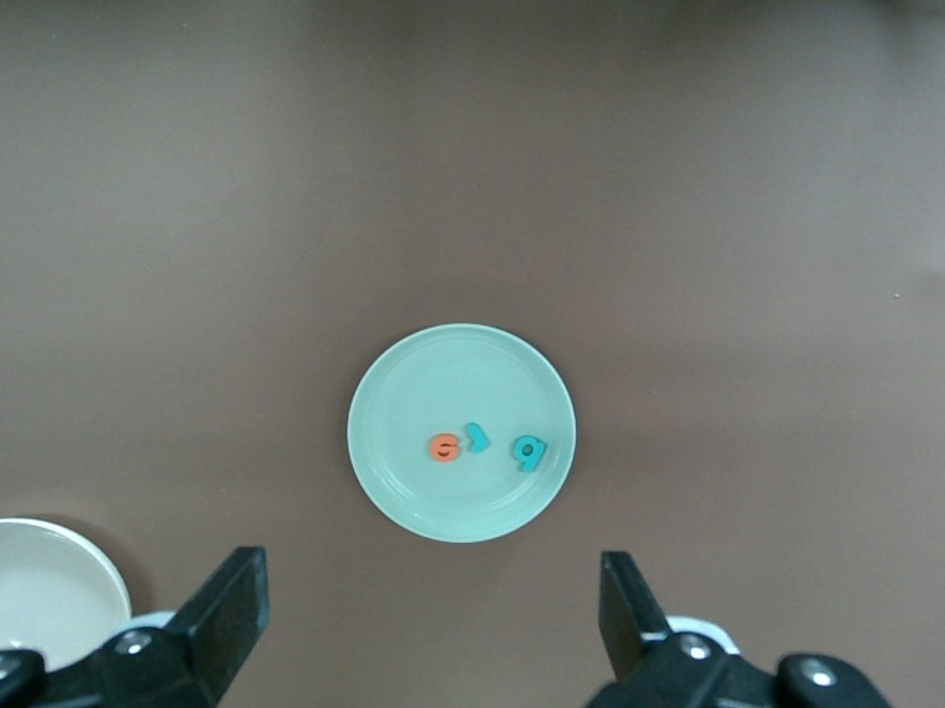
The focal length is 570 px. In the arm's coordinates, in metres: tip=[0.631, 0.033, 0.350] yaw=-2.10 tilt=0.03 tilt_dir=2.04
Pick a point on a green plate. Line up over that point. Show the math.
Green plate: pixel (474, 384)
Where the gripper would land: (466, 369)
Error right in the image ≈ 0.007 m
Error up in the image ≈ -0.013 m
Image right, in the arm's axes = (cos(yaw), sin(yaw)) = (cos(-2.10), sin(-2.10)) = (-0.505, -0.863)
Image up, in the arm's axes = (-sin(yaw), cos(yaw)) = (0.863, -0.505)
Move = error right * image right + error up * image up = 0.007 * (-0.505, -0.863) + (-0.013) * (0.863, -0.505) = (-0.015, 0.001) m
Goal = tip + move = (0.631, 0.033) + (-0.015, 0.001) = (0.616, 0.034) m
Distance to move = sqrt((-0.015)^2 + 0.001^2) = 0.015 m
Lined up to begin with (within 0.02 m)? 0.015 < 0.02, so yes
